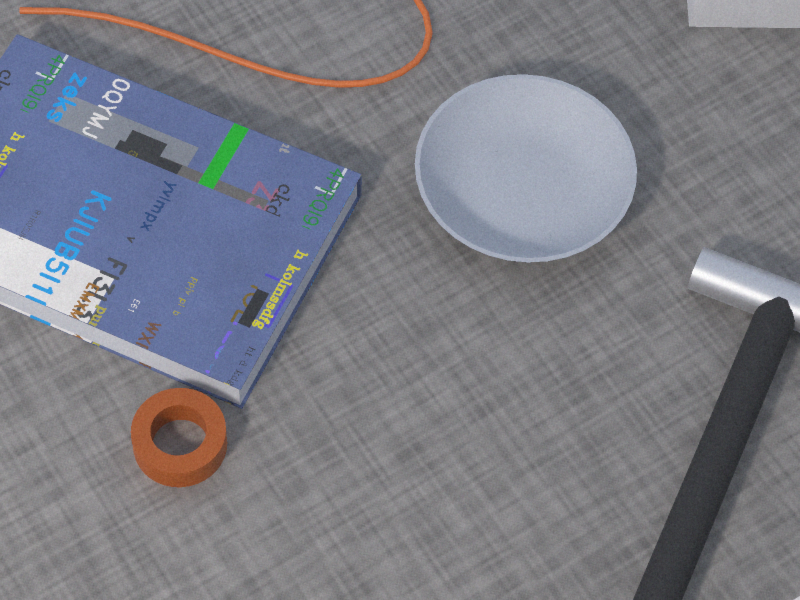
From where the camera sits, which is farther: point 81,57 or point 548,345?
point 81,57

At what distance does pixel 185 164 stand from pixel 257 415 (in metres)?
0.165

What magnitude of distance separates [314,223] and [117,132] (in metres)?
0.137

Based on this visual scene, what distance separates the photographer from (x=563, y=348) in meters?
1.379

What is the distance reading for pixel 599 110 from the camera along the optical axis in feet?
4.704

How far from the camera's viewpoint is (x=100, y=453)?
4.388ft

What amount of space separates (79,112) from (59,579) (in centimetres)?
29.8

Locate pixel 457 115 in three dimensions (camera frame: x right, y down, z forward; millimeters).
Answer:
(36, -114, 1437)

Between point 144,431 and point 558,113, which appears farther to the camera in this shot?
point 558,113

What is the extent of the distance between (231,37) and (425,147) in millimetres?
158

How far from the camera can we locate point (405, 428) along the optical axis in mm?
1350

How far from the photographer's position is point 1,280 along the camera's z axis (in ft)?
4.470

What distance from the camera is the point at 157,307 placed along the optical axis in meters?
1.356

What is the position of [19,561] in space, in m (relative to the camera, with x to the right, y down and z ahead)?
(-0.214, 0.147, 1.303)

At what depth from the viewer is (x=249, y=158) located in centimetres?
140.9

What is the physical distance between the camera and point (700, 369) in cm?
137.4
